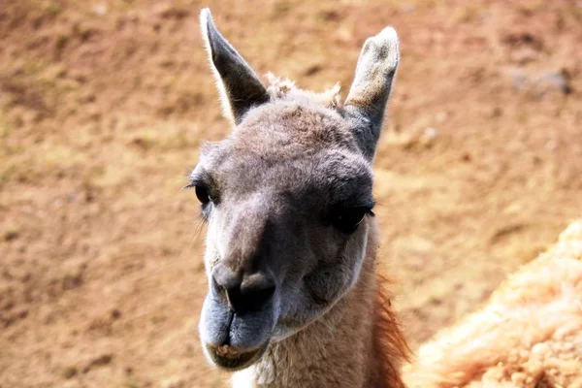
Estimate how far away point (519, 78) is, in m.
9.898
